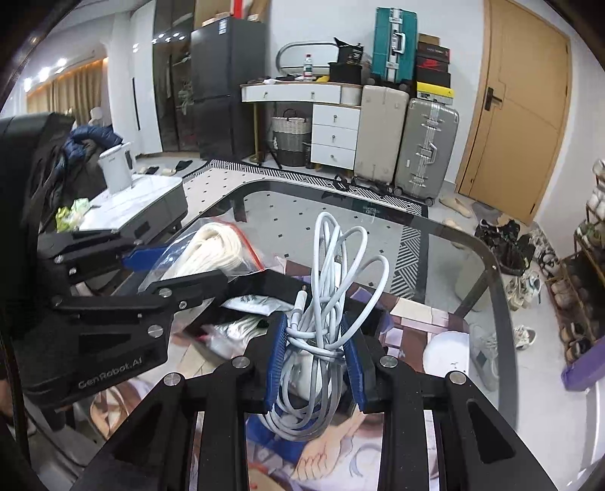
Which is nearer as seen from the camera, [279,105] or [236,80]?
[236,80]

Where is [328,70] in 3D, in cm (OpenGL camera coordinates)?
(11.2, 142.0, -129.4)

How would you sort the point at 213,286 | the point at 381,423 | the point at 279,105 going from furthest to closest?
the point at 279,105
the point at 381,423
the point at 213,286

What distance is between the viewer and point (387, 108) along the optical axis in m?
1.189

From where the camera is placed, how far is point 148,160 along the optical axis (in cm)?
223.0

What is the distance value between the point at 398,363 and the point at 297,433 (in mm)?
81

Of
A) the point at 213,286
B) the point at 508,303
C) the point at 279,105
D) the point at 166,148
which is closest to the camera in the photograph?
the point at 213,286

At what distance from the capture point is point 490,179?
59.29 inches

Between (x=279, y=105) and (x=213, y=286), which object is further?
(x=279, y=105)

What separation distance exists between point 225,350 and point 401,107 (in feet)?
5.092

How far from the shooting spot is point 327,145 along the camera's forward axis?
1.553m

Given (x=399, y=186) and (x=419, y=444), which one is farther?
(x=399, y=186)

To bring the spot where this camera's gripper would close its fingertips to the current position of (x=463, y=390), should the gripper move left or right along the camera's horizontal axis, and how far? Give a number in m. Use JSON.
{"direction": "right", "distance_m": 0.051}

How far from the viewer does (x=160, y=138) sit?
211.6cm

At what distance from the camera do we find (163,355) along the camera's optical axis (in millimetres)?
76

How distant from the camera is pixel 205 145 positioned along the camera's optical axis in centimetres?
191.4

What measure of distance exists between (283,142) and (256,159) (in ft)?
1.051

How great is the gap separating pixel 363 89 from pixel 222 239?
154.1 centimetres

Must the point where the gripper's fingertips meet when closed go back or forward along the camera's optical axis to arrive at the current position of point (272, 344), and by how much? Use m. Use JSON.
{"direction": "back", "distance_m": 0.037}

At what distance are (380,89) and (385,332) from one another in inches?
58.22

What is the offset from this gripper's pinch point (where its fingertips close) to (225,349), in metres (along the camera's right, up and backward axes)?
(-0.085, -0.047, -0.069)

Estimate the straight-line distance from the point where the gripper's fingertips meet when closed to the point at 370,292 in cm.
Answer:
22.9

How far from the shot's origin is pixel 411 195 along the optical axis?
1489 mm

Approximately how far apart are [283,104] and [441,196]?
164.0 centimetres

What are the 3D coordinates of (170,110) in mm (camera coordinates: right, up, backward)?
(-1593, 1679, -1800)

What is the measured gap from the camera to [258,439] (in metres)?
0.185

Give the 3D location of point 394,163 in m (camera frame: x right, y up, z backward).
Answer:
(0.555, 0.675, -1.430)
